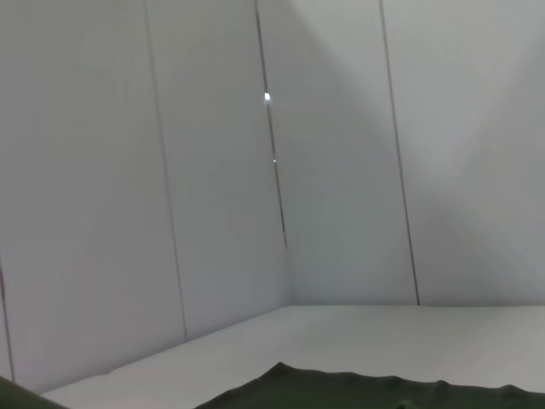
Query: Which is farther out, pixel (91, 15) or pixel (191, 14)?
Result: pixel (191, 14)
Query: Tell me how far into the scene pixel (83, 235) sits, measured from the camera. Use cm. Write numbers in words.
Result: one hundred three centimetres
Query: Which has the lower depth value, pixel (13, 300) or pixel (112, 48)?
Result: pixel (13, 300)
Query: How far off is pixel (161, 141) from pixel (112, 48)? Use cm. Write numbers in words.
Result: twenty-two centimetres
